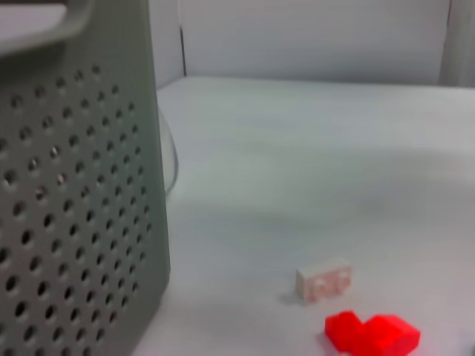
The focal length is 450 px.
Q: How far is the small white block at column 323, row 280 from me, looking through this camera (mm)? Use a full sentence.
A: The small white block at column 323, row 280 appears at a camera distance of 254 mm.
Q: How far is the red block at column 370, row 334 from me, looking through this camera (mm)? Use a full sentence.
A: The red block at column 370, row 334 appears at a camera distance of 209 mm.
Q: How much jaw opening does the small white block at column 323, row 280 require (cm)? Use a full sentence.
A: The small white block at column 323, row 280 is approximately 2.0 cm in width.
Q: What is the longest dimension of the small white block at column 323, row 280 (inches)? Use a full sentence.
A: The longest side of the small white block at column 323, row 280 is approximately 1.3 in.
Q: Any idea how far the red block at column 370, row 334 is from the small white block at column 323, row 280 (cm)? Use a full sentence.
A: The segment joining the red block at column 370, row 334 and the small white block at column 323, row 280 has a length of 4.9 cm.
